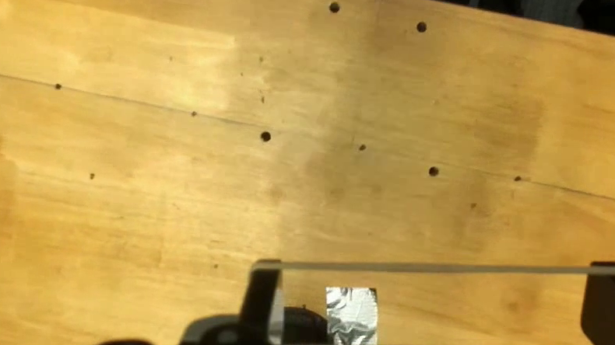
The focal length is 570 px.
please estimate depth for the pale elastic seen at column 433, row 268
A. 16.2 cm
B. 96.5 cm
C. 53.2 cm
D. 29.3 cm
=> C
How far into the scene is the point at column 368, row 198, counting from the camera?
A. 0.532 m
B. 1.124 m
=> A
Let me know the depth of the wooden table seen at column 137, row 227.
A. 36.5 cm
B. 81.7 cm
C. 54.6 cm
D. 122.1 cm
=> C
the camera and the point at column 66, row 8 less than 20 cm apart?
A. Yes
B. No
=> B
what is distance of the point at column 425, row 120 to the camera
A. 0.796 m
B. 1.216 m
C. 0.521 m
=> C
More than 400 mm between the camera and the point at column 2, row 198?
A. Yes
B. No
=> A
